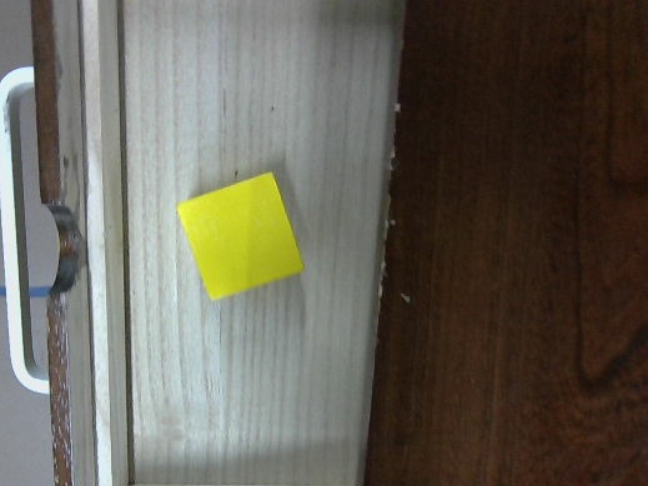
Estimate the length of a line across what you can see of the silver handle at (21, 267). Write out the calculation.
Actual size: about 15.7 cm
Edge pixels: (12, 70), (27, 387)
Size in pixels = sqrt((27 - 12)^2 + (387 - 70)^2) = 317 px
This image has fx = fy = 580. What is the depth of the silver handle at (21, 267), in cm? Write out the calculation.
Distance from the camera = focal length * actual size / size in pixels = 580 * 15.7 / 317 = 28.7 cm
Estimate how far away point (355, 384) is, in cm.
34.3
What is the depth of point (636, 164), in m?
0.24
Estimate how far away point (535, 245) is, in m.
0.24
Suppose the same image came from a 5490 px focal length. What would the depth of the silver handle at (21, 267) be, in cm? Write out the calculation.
Distance from the camera = focal length * actual size / size in pixels = 5490 * 15.7 / 317 = 271.9 cm
